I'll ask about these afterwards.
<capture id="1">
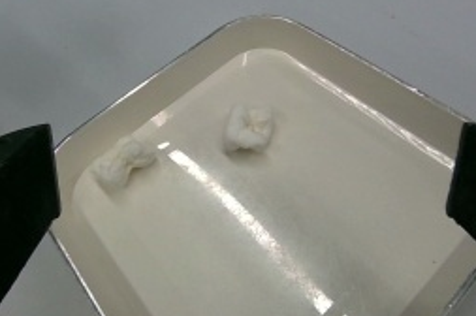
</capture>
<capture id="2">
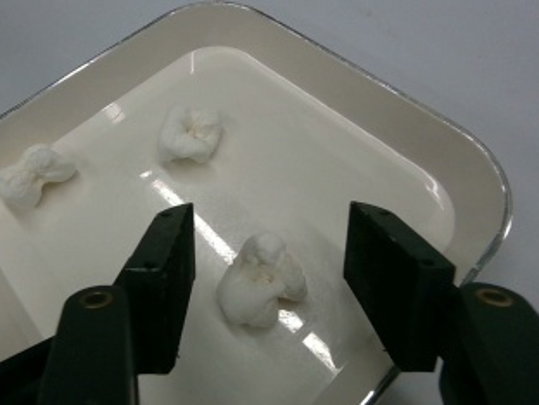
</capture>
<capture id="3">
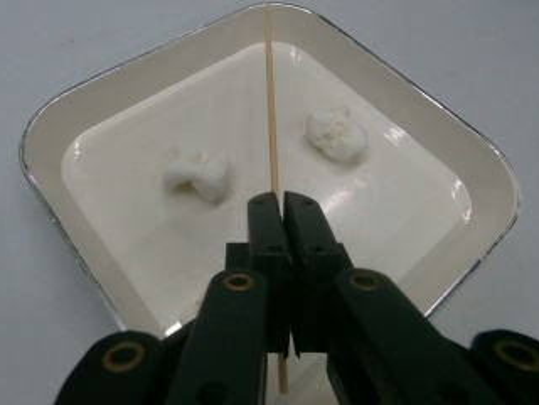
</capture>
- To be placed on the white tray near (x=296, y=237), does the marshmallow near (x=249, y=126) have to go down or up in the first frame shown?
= down
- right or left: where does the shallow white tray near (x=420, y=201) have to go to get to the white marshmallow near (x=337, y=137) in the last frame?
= left
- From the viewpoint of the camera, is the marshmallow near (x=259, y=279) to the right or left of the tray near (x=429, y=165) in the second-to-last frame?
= left
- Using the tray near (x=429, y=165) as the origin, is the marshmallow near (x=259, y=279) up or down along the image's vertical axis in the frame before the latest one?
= down
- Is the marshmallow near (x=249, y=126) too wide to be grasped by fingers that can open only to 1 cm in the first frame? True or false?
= True
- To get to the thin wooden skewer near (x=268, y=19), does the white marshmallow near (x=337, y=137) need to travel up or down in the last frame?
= up
